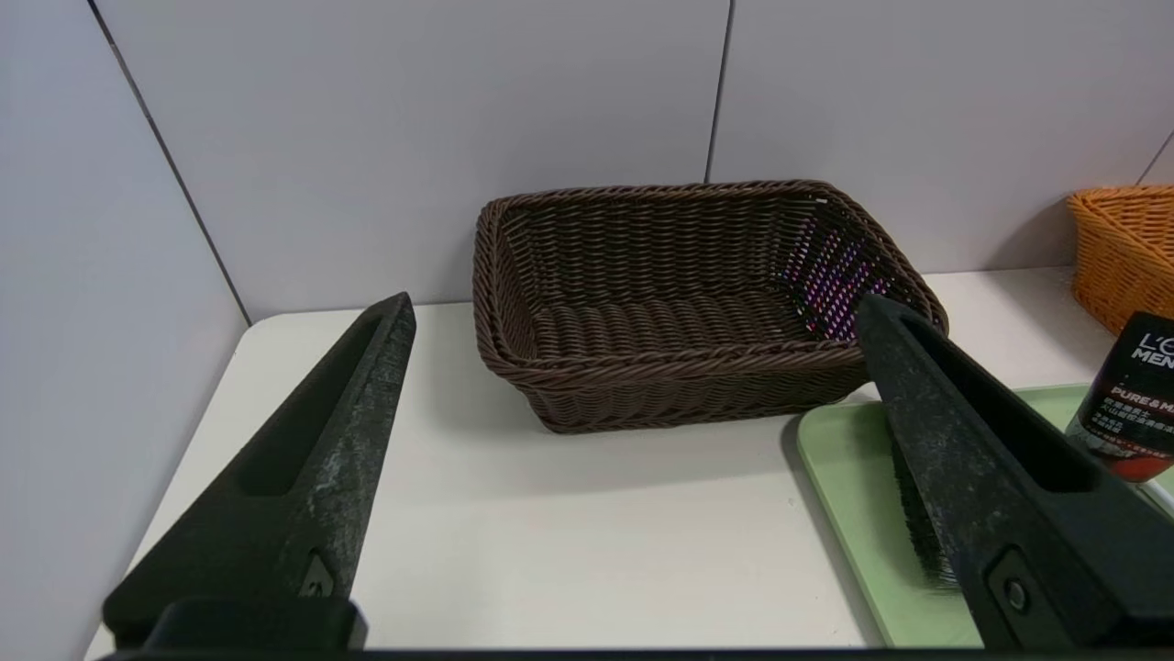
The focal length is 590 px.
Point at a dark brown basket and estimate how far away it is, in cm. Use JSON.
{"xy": [666, 295], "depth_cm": 52.5}
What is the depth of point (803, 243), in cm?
50.5
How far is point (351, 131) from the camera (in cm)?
42.6
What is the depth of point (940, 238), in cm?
54.7
